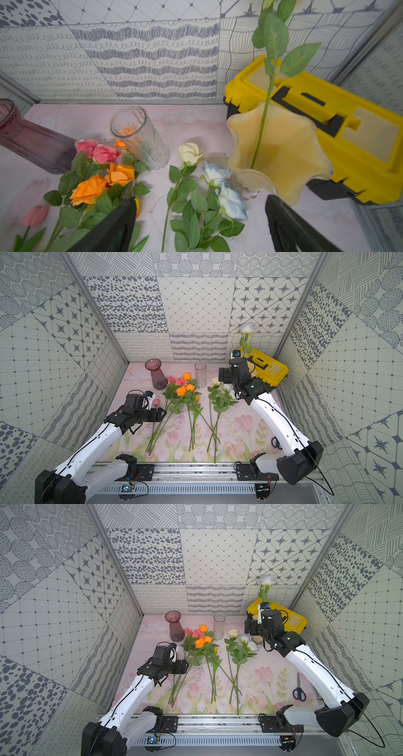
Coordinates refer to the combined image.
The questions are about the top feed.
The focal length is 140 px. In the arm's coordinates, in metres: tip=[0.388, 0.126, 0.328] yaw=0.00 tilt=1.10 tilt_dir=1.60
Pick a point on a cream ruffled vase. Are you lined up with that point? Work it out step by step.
Cream ruffled vase: pixel (283, 147)
Going straight down, the gripper lands at: (206, 226)
Gap right in the picture ≈ 0.151 m
Gap up in the picture ≈ 0.109 m
Picture right, in the arm's axes = (cos(yaw), sin(yaw)) = (cos(0.00), sin(0.00)) = (1.000, 0.000)
Picture up, in the arm's axes = (-sin(yaw), cos(yaw)) = (0.000, 1.000)
Move = gap right * picture right + gap up * picture up = 0.151 * (1.000, 0.000) + 0.109 * (0.000, 1.000) = (0.151, 0.109) m
New position = tip + move = (0.388, 0.126) + (0.151, 0.109) = (0.539, 0.235) m
Distance to move = sqrt(0.151^2 + 0.109^2) = 0.186 m
Lined up (within 0.02 m)? 0.186 >= 0.02, so no
